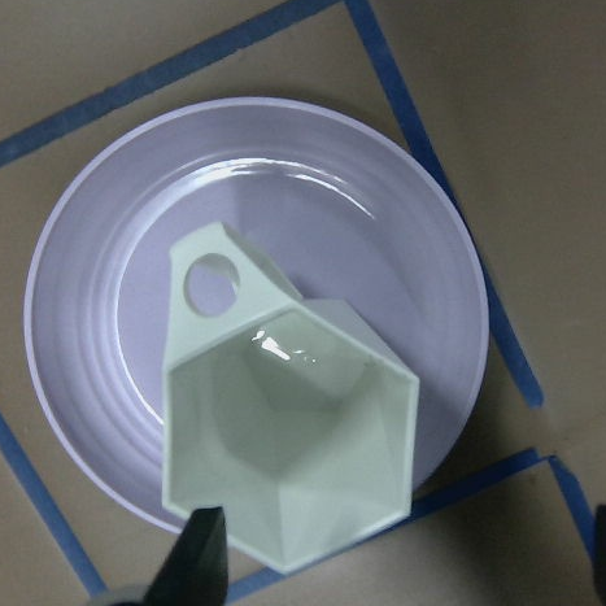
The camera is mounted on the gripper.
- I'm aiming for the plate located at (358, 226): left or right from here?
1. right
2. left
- 2
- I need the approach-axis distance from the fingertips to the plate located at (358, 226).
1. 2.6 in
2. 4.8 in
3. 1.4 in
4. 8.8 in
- 2
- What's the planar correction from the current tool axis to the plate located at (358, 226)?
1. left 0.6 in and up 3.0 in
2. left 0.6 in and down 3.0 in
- 1
